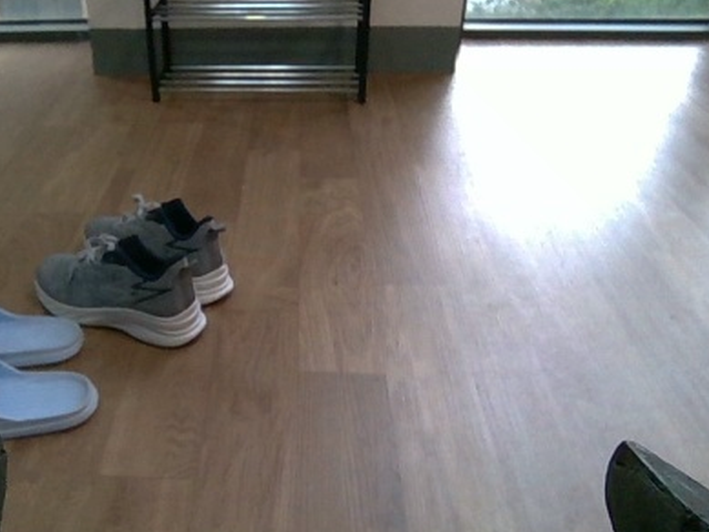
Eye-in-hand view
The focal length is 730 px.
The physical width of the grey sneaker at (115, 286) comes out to 12 centimetres.
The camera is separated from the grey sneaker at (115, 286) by 95 centimetres.
